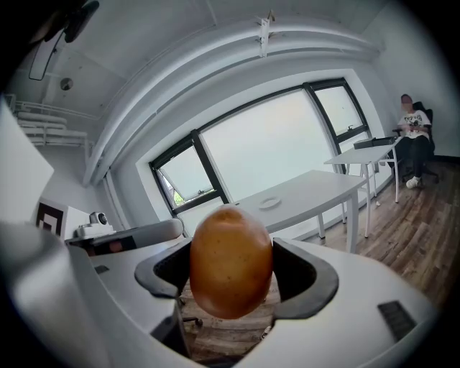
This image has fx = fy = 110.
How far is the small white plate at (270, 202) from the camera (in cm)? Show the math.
True size: about 14.5 cm
Edges: (259, 208), (279, 198)
Apparent size = sqrt((279 - 259)^2 + (208 - 198)^2) = 22 px
Distance from the camera = focal length * true size / apparent size = 110 * 14.5 / 22 = 72.5 cm
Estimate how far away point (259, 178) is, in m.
1.35
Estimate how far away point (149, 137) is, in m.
1.15
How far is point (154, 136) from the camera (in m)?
1.13
